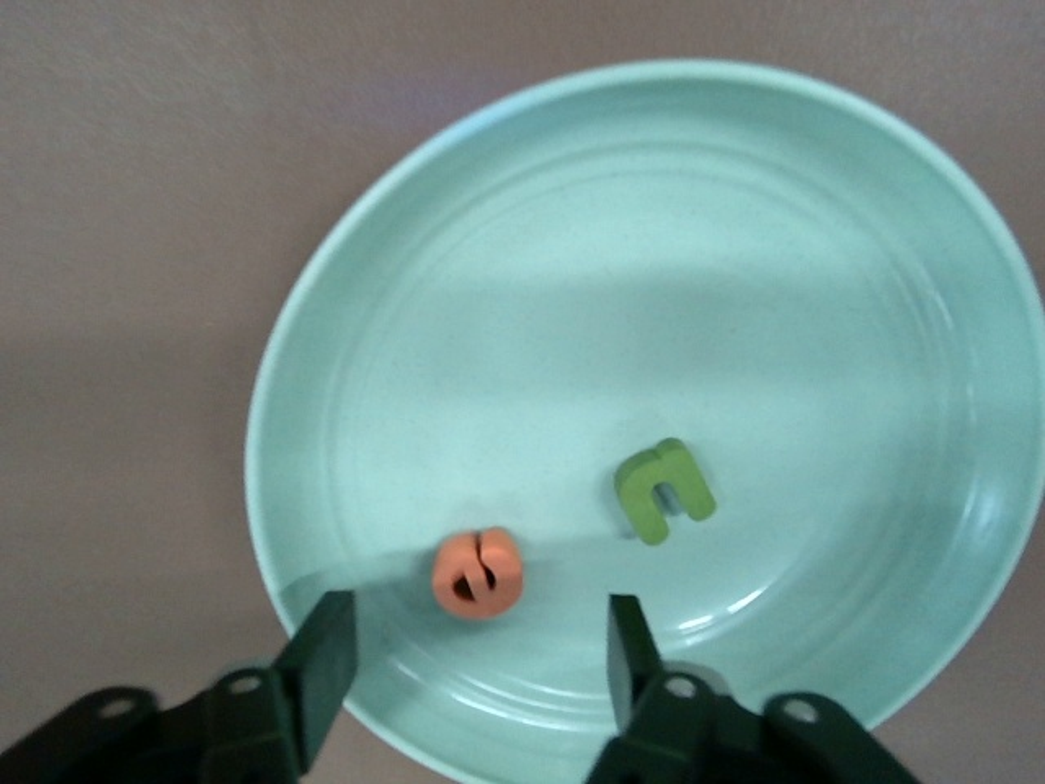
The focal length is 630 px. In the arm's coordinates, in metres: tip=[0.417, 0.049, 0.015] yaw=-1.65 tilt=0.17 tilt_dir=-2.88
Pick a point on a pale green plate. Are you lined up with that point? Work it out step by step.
Pale green plate: at (720, 257)
Where the gripper would land: (484, 596)
Gap right in the image ~ 0.062 m
Gap up in the image ~ 0.092 m
Image right, in the arm's axes = (cos(yaw), sin(yaw)) = (cos(-1.65), sin(-1.65)) = (-0.079, -0.997)
Image up, in the arm's axes = (-sin(yaw), cos(yaw)) = (0.997, -0.079)
Move = gap right * image right + gap up * image up = 0.062 * (-0.079, -0.997) + 0.092 * (0.997, -0.079) = (0.087, -0.069) m
Target = tip + move = (0.417, 0.049) + (0.087, -0.069) = (0.504, -0.020) m
Length of the move = sqrt(0.087**2 + (-0.069)**2) = 0.111 m
Lined up (within 0.02 m)? 0.111 >= 0.02, so no
